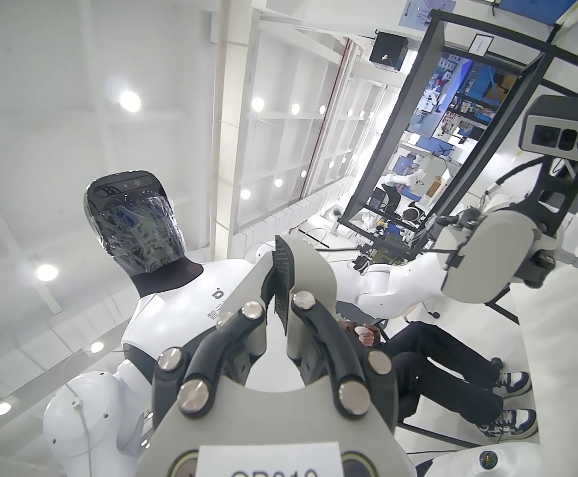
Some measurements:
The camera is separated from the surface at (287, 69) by 3.22 m.
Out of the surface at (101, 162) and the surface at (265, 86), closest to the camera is the surface at (101, 162).
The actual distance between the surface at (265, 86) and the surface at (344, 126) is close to 2.53 m.
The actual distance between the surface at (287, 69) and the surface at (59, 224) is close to 3.65 m.
